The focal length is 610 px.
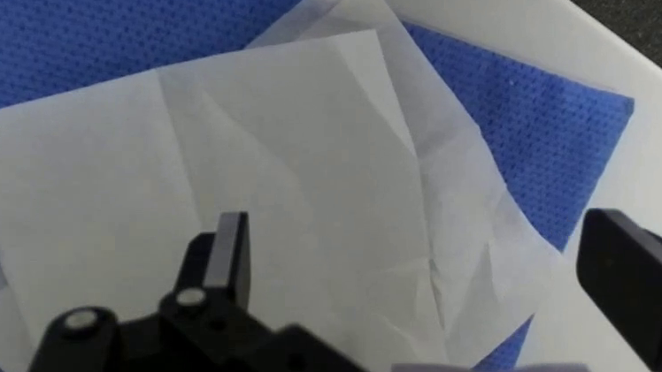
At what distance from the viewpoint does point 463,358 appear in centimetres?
25.7

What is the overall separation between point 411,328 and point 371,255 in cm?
3.7

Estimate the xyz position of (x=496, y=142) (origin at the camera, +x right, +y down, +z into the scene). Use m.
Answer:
(0.064, -0.017, 0.241)

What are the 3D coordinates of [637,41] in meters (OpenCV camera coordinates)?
(0.613, -0.293, 1.250)

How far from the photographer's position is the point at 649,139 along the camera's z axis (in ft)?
0.840

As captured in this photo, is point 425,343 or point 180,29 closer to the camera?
point 180,29

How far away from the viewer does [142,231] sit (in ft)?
0.724

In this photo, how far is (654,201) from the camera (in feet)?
0.874

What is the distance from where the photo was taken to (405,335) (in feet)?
0.828

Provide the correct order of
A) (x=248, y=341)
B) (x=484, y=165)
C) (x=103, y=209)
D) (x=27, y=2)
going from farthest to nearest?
(x=484, y=165) → (x=103, y=209) → (x=27, y=2) → (x=248, y=341)

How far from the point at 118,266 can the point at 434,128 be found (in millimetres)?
128

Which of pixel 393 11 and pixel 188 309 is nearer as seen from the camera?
pixel 188 309

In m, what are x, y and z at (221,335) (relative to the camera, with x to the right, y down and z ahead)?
(-0.019, 0.026, 0.104)

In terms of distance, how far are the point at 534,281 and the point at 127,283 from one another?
6.41 inches

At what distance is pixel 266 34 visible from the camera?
0.206 meters

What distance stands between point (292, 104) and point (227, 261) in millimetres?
91

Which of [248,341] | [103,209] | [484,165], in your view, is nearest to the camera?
[248,341]

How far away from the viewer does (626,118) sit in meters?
0.245

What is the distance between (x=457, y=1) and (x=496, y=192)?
0.245 feet

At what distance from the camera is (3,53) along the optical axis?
0.193m

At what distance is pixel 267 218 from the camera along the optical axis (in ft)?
0.749

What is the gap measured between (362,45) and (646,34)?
1240 mm

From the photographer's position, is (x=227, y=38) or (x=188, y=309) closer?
(x=188, y=309)
